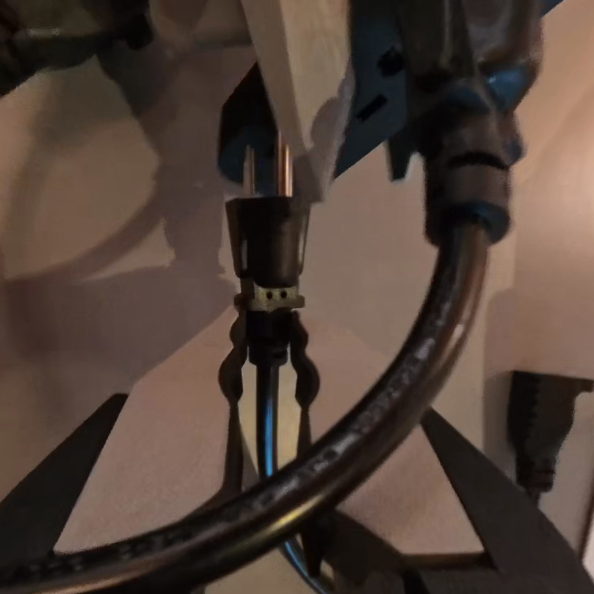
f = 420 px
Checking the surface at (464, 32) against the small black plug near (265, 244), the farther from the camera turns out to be the small black plug near (265, 244).
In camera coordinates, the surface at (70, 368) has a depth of seven inches.
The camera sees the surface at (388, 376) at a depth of three inches.
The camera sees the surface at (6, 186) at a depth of six inches.
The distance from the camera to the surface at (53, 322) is seven inches.
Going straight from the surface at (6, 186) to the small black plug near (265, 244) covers four inches.
